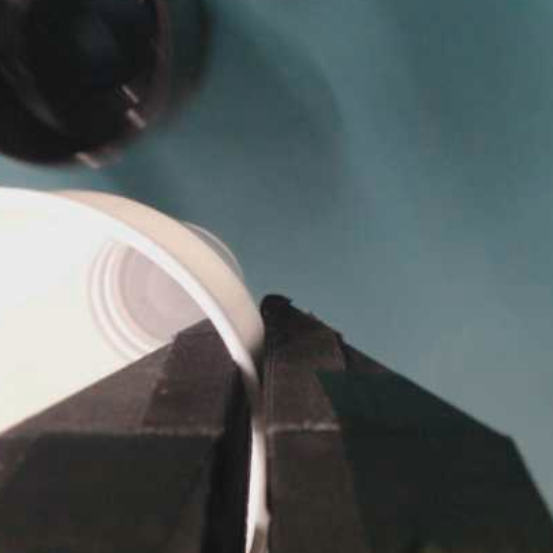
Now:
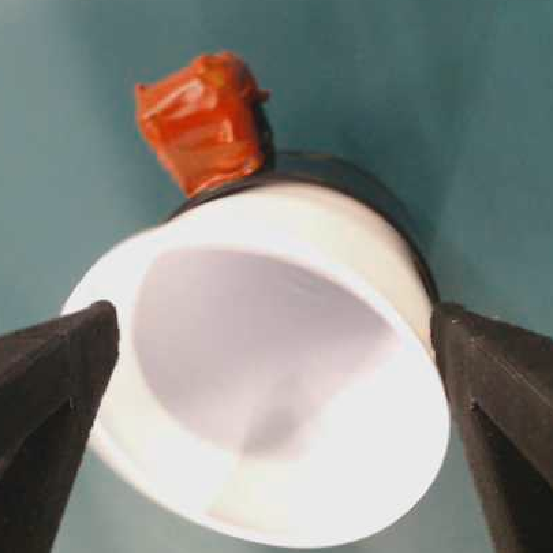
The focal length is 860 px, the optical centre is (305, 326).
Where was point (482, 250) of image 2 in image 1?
[282, 17]
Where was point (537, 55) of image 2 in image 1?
out of view
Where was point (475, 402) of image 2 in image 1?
on the gripper
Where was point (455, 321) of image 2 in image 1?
on the gripper
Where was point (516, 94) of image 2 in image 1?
out of view
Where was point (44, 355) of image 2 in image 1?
on the gripper
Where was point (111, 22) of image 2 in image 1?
out of view
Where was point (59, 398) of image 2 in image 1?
on the gripper
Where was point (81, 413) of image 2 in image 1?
on the gripper
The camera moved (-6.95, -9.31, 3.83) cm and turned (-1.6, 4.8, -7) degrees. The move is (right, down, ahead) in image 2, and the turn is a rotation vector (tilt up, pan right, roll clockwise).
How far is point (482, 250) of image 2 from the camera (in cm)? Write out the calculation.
Match in image 1: (282, 17)
Lens distortion: small
With the camera's turn undone = (282, 17) rotated by (1.6, -4.8, 7) degrees = (249, -17)
Disparity in y = -17 - 250 = -267 px
Pixels from centre = -17 - 326 = -343 px
Depth = (focal length * move down - pixels from centre * move ahead) / disparity = (860 * (-9.31) - (-343) * 3.83) / (-267) = (-8006.6 - (-1313.69)) / (-267) = -6692.91 / (-267) = 25.1 cm
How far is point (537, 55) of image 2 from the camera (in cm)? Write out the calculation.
Match in image 1: out of view, so can't triangulate
Depth by eye ≈ 23.1 cm
